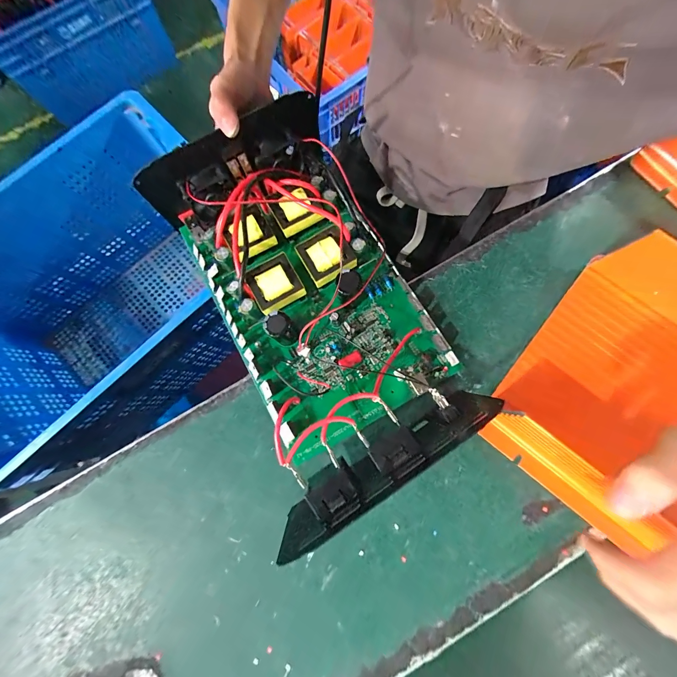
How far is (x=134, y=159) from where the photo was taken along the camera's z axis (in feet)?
2.02

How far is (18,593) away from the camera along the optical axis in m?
0.27

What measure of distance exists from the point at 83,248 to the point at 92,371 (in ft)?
0.98

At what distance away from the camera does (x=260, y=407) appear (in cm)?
28.9

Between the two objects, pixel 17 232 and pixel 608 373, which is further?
pixel 17 232

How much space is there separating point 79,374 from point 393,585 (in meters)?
0.85

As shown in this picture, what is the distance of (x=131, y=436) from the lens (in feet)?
2.19

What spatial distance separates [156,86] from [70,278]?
105.1 centimetres

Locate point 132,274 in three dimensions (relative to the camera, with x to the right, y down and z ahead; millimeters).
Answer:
(-542, -168, 784)

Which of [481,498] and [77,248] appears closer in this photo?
[481,498]

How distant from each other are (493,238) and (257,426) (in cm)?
31.1

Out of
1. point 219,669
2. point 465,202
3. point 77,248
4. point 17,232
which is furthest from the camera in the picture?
point 77,248

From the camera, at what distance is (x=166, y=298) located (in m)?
0.78

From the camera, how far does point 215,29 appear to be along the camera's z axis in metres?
1.44

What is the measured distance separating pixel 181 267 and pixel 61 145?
1.075 feet

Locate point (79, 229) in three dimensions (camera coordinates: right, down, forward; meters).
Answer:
(-0.559, -0.235, 0.642)

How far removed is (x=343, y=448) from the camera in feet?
0.92

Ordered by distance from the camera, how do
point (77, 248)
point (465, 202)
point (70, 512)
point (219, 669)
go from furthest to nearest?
point (77, 248), point (465, 202), point (70, 512), point (219, 669)

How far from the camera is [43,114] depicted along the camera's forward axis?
120.6 cm

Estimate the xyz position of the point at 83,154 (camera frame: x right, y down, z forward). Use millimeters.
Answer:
(-463, -333, 539)

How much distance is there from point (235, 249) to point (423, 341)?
0.653 feet

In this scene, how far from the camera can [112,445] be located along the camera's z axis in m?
0.63

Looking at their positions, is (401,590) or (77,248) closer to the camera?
(401,590)
